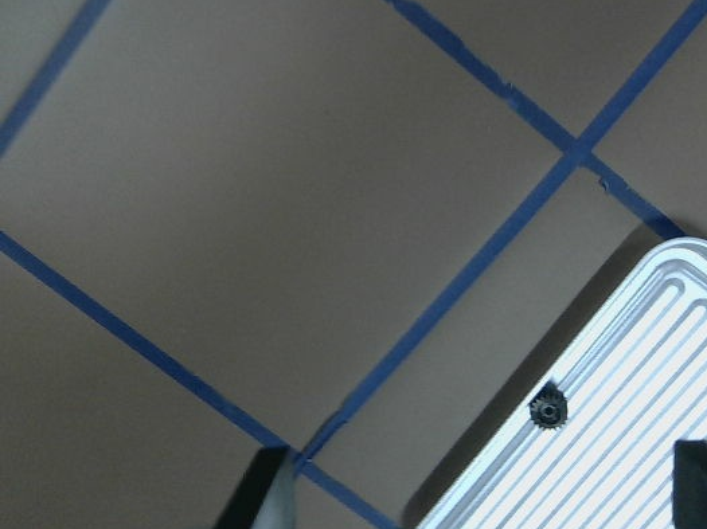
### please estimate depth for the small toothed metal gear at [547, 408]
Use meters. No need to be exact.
0.35 meters

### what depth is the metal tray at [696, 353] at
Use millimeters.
349 millimeters

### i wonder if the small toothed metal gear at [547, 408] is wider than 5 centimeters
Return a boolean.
false

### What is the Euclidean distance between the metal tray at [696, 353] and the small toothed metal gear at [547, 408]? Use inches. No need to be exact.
3 inches

